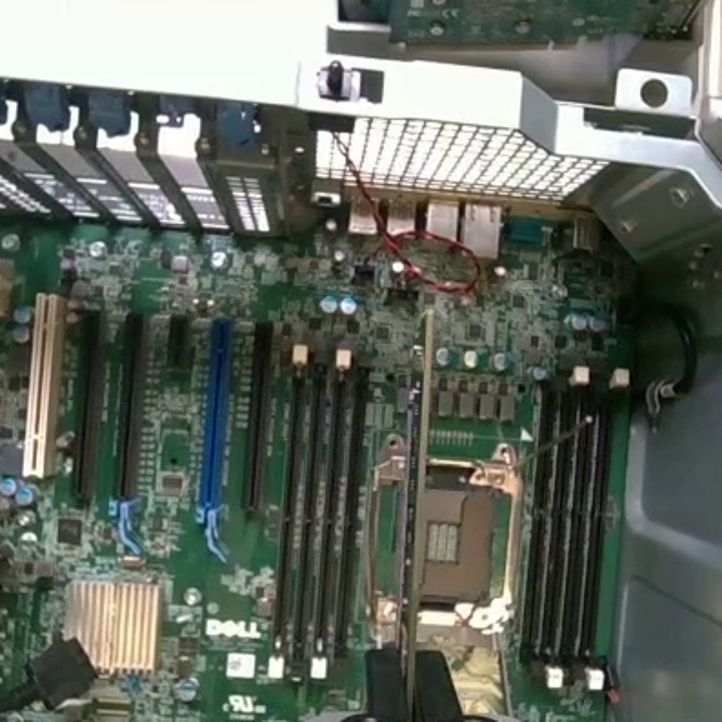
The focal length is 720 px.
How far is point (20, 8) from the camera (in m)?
0.362
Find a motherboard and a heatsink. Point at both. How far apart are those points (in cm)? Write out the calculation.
Motherboard: at (222, 422), depth ≈ 34.5 cm
Heatsink: at (113, 617), depth ≈ 34.2 cm
Difference in the image plane ≈ 10.7 cm
Depth difference = 34.5 − 34.2 = 0.3 cm
Total distance = √(difference in the image plane² + depth difference²) = √(10.7² + 0.3²) = 10.7 cm
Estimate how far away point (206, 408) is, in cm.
34.5
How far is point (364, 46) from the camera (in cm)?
34.2
